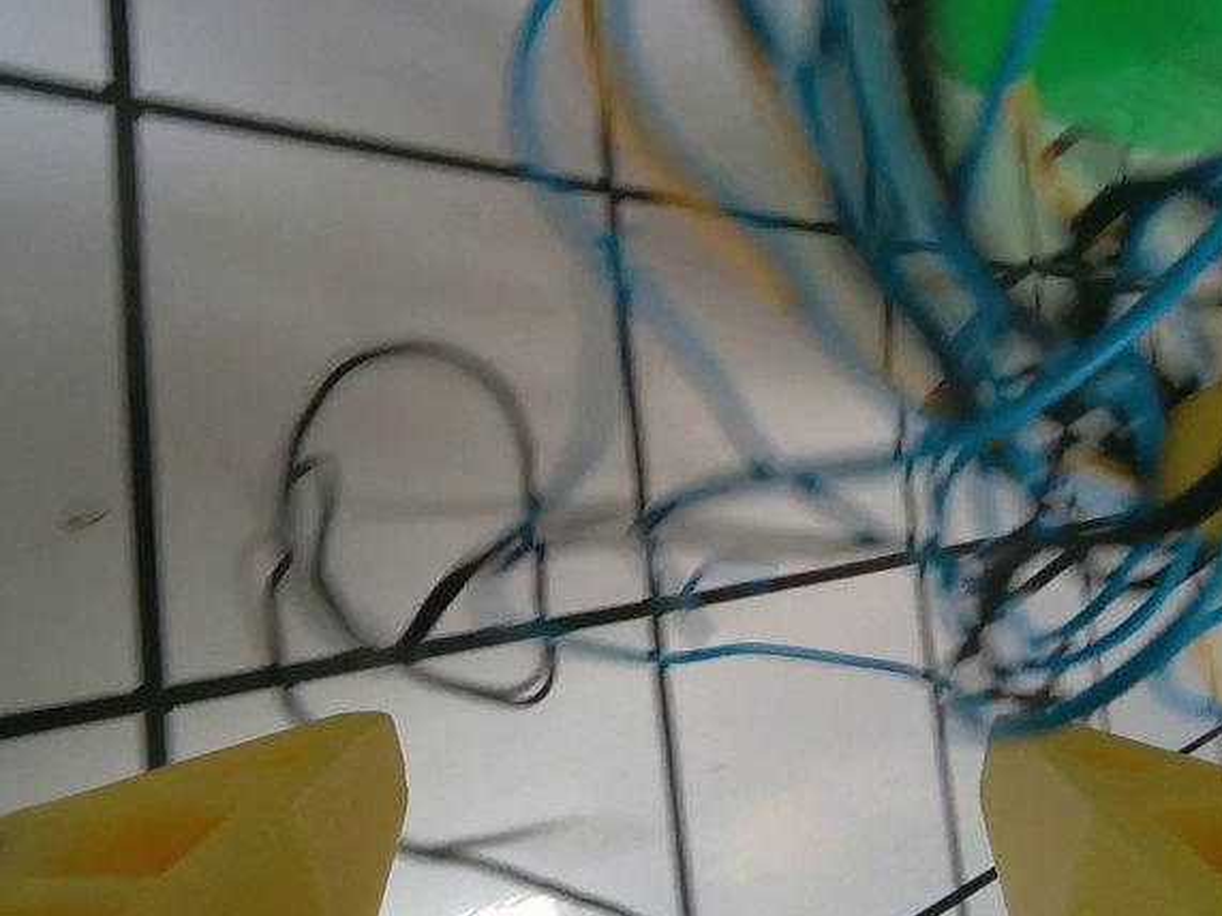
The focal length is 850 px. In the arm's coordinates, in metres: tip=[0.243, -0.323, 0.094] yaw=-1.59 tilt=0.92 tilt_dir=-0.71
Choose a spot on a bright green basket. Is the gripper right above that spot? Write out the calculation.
Bright green basket: at (1195, 39)
Where the gripper would land: (399, 696)
Gap right in the image ≈ 0.181 m
Gap up in the image ≈ 0.175 m
Image right, in the arm's axes = (cos(yaw), sin(yaw)) = (cos(-1.59), sin(-1.59)) = (-0.019, -1.000)
Image up, in the arm's axes = (-sin(yaw), cos(yaw)) = (1.000, -0.019)
Move = gap right × image right + gap up × image up = 0.181 × (-0.019, -1.000) + 0.175 × (1.000, -0.019) = (0.172, -0.184) m
Target = tip + move = (0.243, -0.323) + (0.172, -0.184) = (0.415, -0.507) m
Distance to move = √(0.172² + (-0.184)²) = 0.252 m
Lined up (within 0.02 m)? 0.252 ≥ 0.02, so no
